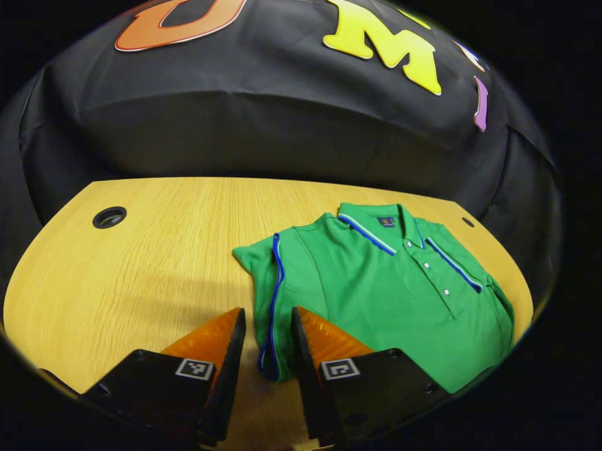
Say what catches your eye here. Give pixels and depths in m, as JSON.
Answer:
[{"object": "counter", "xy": [135, 263], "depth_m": 0.133}, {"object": "green polo shirt", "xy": [392, 294], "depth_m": 0.173}]

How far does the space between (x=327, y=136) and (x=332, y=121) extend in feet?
0.12

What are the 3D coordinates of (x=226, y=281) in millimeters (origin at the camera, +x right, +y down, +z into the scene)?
(-59, 52, 149)

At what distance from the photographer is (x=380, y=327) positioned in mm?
138

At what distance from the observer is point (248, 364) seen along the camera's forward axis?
99 mm

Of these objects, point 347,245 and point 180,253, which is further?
point 347,245

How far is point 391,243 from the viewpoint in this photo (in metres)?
0.24

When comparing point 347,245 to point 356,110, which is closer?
point 347,245

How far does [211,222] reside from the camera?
21.0 cm

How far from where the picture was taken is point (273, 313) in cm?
12.9

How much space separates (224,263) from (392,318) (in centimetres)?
16.2

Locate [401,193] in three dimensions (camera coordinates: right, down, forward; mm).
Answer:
(248, -87, 446)

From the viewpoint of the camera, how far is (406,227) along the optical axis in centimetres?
28.5

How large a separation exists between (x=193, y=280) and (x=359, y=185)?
0.39 metres

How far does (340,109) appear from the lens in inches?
11.57

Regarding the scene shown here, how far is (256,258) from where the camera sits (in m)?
0.17

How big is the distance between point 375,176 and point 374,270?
30.2cm

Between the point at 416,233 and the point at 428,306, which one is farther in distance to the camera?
the point at 416,233
